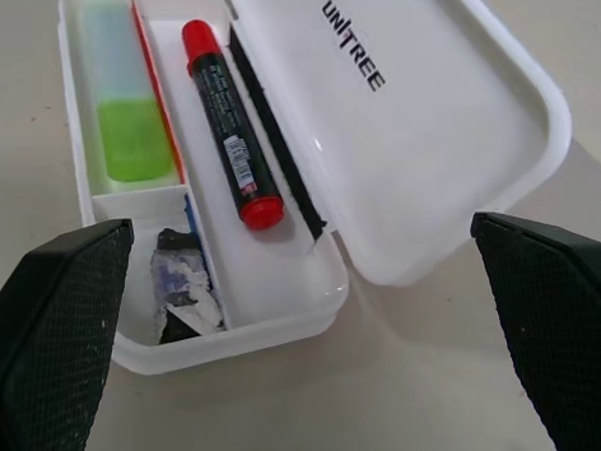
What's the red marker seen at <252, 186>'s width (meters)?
approx. 0.016 m
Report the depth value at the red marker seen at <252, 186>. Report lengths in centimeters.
approx. 18.9 cm
